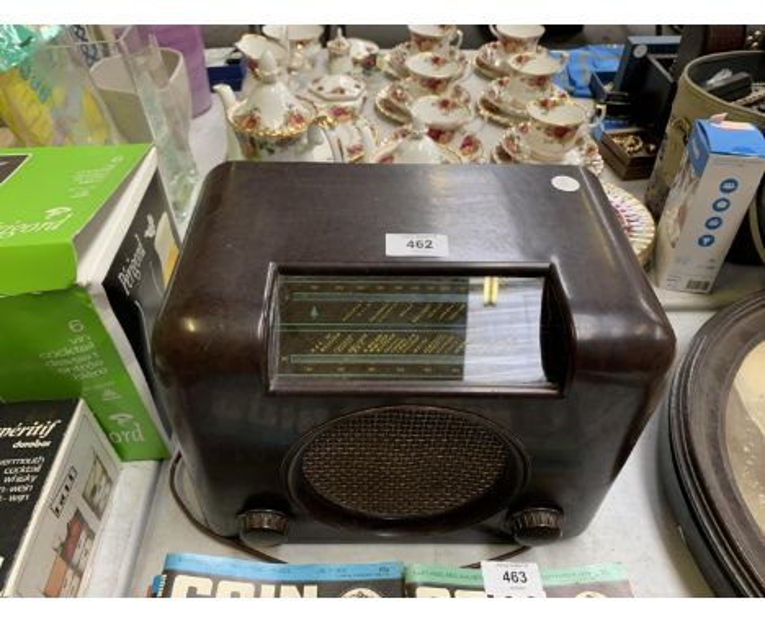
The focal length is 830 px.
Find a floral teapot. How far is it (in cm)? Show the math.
Location: (278, 121)
Edge pixels: (216, 89), (370, 152)
Apparent span = √((370 - 216)² + (152 - 89)²) = 166 px
Real span ≈ 17.0 cm
Distance = focal length · real span / apparent span = 830 · 17.0 / 166 = 85.0 cm
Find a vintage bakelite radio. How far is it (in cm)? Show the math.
Location: (409, 353)
Edge pixels: (154, 353), (669, 348)
Apparent span = √((669 - 154)² + (353 - 348)²) = 515 px
Real span ≈ 37.5 cm
Distance = focal length · real span / apparent span = 830 · 37.5 / 515 = 60.4 cm
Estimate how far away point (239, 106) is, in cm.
86.3
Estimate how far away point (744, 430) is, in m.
0.716
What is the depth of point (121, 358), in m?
0.656
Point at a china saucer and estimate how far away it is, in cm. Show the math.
Location: (525, 154)
Edge pixels: (497, 146), (602, 157)
Apparent span = √((602 - 497)² + (157 - 146)²) = 106 px
Real span ≈ 12.0 cm
Distance = focal length · real span / apparent span = 830 · 12.0 / 106 = 94.0 cm
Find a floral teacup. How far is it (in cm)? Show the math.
Location: (442, 111)
Edge pixels: (412, 108), (471, 116)
Apparent span = √((471 - 412)² + (116 - 108)²) = 60 px
Real span ≈ 7.0 cm
Distance = focal length · real span / apparent span = 830 · 7.0 / 60 = 96.8 cm
